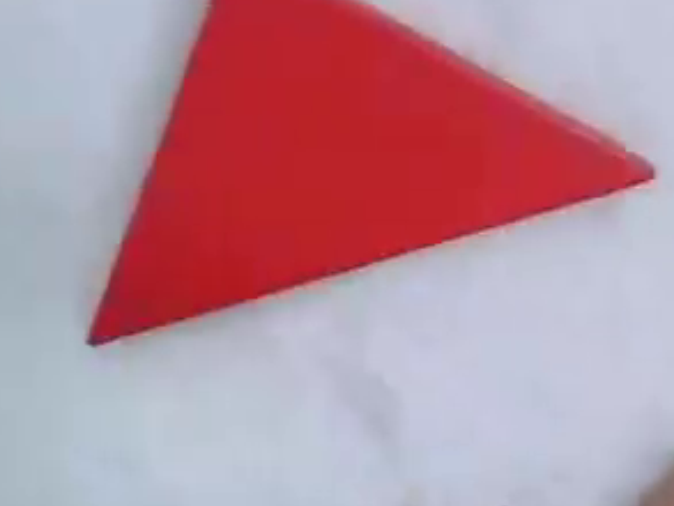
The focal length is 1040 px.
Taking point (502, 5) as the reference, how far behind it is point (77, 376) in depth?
25mm
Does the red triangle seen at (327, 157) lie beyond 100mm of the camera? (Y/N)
Y
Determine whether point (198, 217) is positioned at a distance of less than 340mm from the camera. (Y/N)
Y
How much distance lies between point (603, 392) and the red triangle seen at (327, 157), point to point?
65mm
